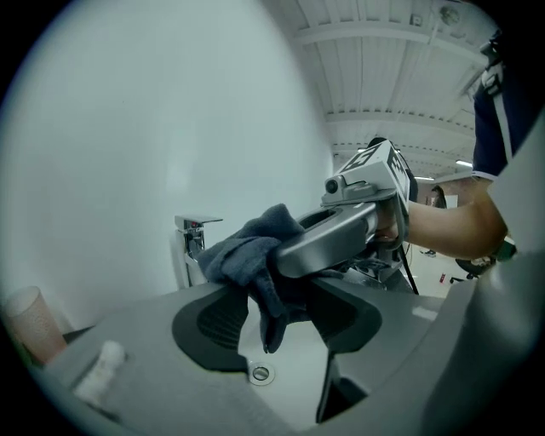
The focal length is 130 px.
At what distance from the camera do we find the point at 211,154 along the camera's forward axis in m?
0.286

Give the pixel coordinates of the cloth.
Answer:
(247, 256)

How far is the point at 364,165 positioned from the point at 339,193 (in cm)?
4.4

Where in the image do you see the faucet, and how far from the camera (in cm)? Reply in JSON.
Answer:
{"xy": [191, 246], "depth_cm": 19.4}

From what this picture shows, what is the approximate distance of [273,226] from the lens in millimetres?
93

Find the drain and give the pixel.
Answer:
[261, 373]

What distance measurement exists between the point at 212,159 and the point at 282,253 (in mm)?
313

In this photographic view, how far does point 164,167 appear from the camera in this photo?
195mm

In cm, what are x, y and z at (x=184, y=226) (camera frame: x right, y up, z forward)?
(-14.4, -1.5, 18.4)

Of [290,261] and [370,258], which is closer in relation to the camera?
[290,261]

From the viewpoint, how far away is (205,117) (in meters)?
0.247

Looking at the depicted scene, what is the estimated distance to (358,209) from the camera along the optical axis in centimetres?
9.9

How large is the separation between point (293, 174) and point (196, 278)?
0.754 m

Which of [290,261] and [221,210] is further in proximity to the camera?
[221,210]

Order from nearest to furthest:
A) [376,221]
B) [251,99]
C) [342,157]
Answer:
[376,221] → [251,99] → [342,157]

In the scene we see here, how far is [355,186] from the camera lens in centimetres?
12.6

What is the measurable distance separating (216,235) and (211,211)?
0.067 meters

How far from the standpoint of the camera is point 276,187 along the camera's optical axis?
602 millimetres

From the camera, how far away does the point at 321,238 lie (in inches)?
3.21

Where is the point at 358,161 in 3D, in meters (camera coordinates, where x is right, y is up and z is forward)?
(0.110, 0.072, 0.141)
